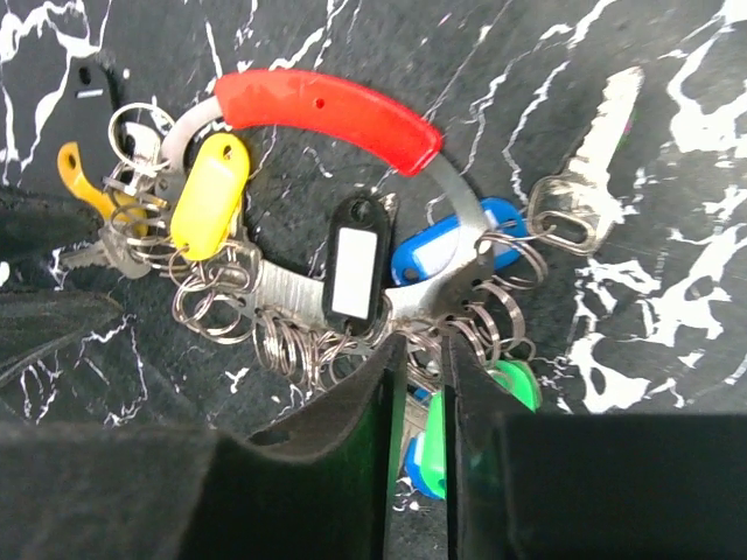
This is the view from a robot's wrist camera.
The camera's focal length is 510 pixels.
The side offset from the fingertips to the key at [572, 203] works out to 5 cm right.
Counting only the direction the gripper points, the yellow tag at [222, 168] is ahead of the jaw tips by 6 cm.
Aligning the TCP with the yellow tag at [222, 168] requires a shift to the left.
